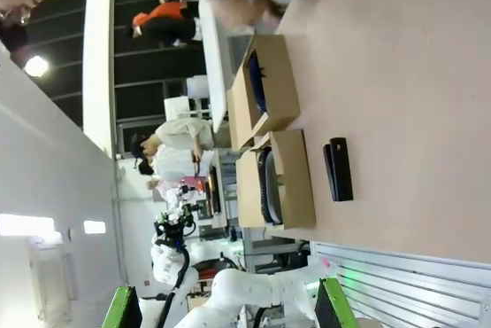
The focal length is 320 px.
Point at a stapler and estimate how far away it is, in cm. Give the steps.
Pixel: (338, 167)
Edges: (334, 137), (342, 202)
Apparent size = sqrt((342 - 334)^2 + (202 - 137)^2) = 65 px
Actual size ≈ 12.2 cm
Depth = focal length * actual size / apparent size = 320 * 12.2 / 65 = 60.1 cm
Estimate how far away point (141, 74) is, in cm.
569.8
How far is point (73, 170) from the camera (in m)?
3.901
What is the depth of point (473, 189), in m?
0.273
